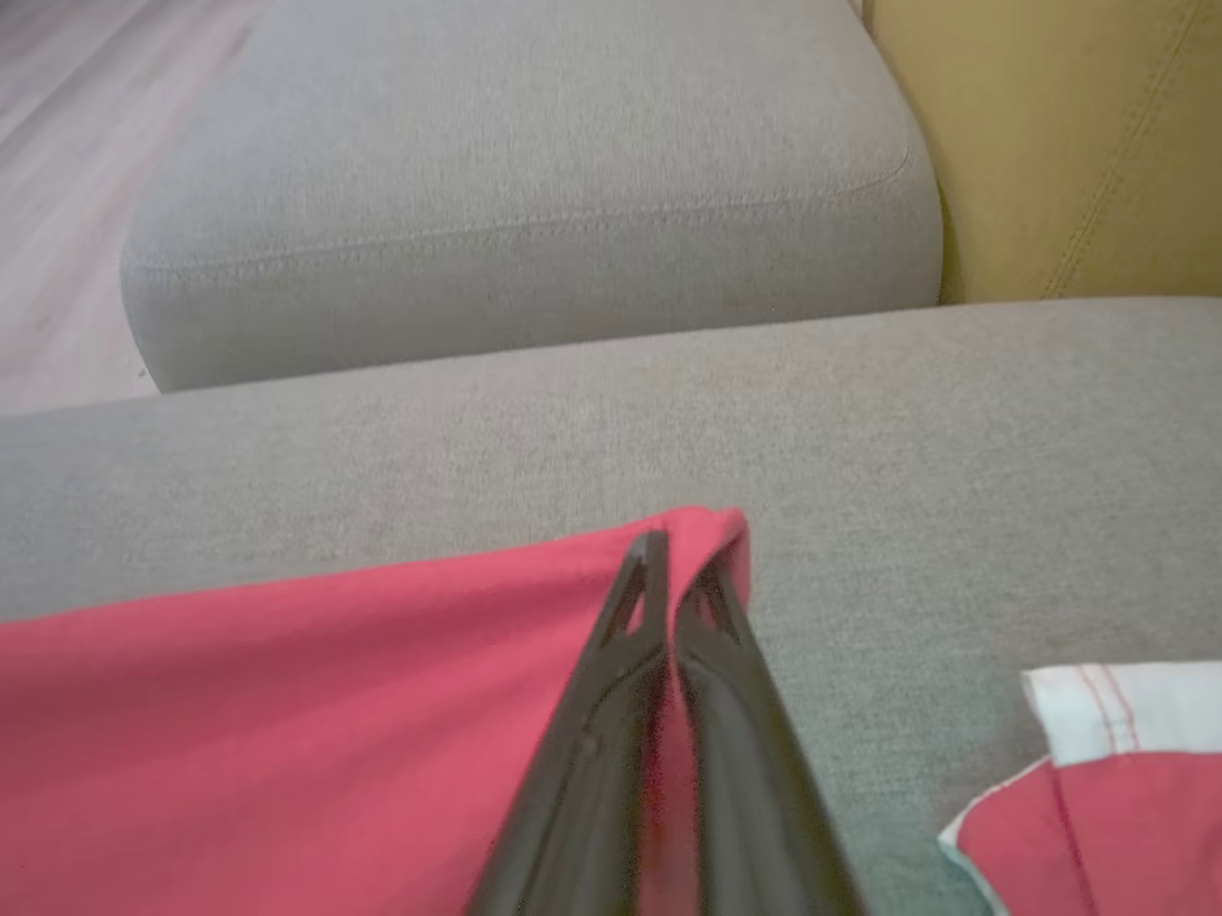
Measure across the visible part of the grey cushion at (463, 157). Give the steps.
Real span ≈ 50.5 cm
Endpoints: (144, 194), (907, 108)
Span in pixels = √((907 - 144)² + (194 - 108)²) = 768 px
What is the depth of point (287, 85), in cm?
44.0
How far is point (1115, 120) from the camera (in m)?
0.300
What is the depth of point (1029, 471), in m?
0.210
